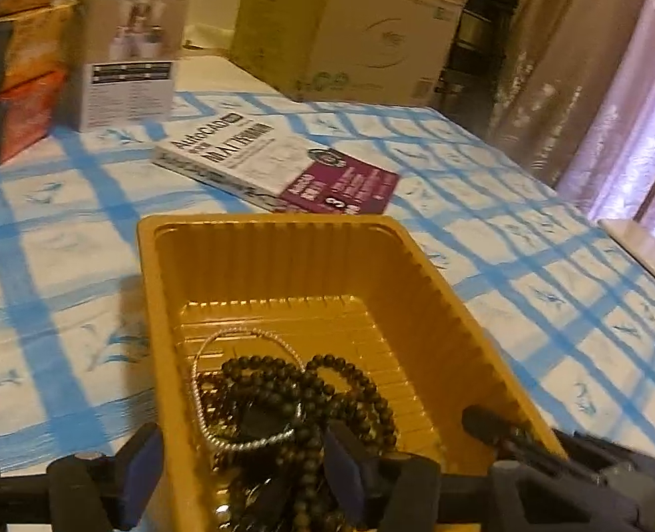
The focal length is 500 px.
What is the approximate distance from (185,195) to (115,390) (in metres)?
0.254

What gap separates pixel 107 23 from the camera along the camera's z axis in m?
0.485

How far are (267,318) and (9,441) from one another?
203mm

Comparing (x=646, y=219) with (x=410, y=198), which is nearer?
(x=410, y=198)

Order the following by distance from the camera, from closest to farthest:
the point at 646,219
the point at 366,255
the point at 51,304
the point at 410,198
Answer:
1. the point at 51,304
2. the point at 366,255
3. the point at 410,198
4. the point at 646,219

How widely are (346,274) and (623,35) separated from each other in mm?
1633

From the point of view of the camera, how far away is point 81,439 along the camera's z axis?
242mm

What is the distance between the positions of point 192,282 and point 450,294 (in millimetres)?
185

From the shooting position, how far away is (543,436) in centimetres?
25.6

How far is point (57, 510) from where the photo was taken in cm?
6.7

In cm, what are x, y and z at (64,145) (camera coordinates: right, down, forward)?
(-29.5, -14.5, 50.3)

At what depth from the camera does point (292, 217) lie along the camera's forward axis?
0.365 m

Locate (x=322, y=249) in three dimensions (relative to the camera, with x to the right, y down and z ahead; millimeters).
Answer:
(-4, -13, 379)

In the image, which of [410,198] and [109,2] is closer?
[109,2]

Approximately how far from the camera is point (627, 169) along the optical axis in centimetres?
145.0

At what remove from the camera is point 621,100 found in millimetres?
1412

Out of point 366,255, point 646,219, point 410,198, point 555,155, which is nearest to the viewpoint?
point 366,255

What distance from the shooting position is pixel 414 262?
0.368m

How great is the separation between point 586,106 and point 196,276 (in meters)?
1.718

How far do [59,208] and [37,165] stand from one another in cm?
9.4

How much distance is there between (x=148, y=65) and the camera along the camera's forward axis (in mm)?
558

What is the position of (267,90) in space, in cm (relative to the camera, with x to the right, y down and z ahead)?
(-10.2, -32.5, 87.6)

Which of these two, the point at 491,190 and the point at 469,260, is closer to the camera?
the point at 469,260
